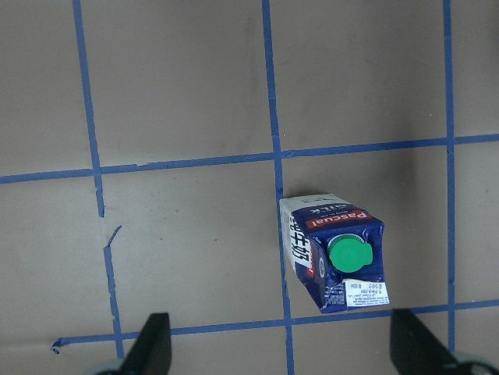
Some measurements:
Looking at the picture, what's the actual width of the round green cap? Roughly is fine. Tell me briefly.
About 3 cm across.

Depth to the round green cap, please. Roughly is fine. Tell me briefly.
31 cm from the camera.

